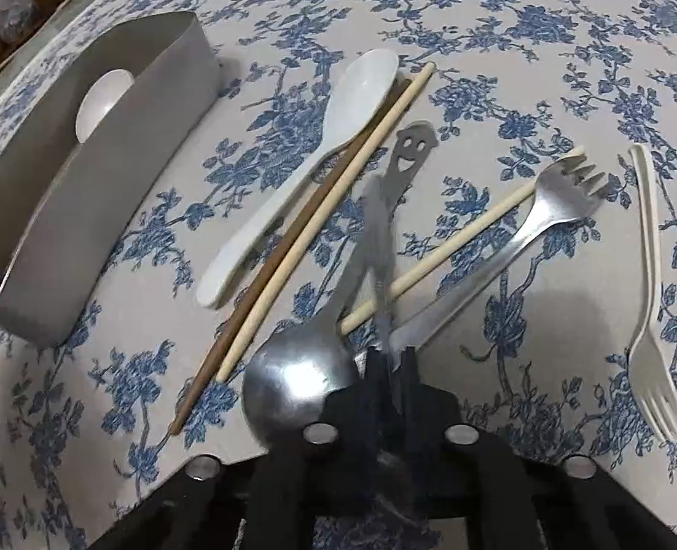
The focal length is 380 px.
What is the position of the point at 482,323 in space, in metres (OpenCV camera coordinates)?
(0.054, 0.019, 0.134)

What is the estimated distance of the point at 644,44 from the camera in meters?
0.185

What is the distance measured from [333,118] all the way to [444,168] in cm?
6.2

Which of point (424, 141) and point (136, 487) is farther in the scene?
point (424, 141)

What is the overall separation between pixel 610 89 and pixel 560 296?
15.3 centimetres

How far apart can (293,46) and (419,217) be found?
163 millimetres

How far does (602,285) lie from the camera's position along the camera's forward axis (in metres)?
0.129

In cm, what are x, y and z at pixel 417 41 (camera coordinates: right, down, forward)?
(4.6, -15.1, 20.7)

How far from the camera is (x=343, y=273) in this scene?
15.2 centimetres

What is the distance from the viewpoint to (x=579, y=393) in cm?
11.6

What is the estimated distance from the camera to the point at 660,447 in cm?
9.7

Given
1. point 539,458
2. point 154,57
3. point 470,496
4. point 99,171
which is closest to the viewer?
point 470,496

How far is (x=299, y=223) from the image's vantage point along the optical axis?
161 millimetres

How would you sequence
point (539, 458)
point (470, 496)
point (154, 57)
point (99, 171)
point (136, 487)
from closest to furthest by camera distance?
point (470, 496), point (539, 458), point (136, 487), point (99, 171), point (154, 57)

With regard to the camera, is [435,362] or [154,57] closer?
[435,362]

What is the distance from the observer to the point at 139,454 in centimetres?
13.7

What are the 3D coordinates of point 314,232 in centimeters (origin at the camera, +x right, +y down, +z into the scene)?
(-1.0, -1.8, 15.9)

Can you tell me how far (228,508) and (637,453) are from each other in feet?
0.469

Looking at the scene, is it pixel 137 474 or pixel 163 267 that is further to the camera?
pixel 163 267

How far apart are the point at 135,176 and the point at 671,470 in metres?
0.290

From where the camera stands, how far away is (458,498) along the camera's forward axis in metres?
0.064

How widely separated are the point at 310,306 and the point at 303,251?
0.024 meters

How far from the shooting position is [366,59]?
0.583 feet
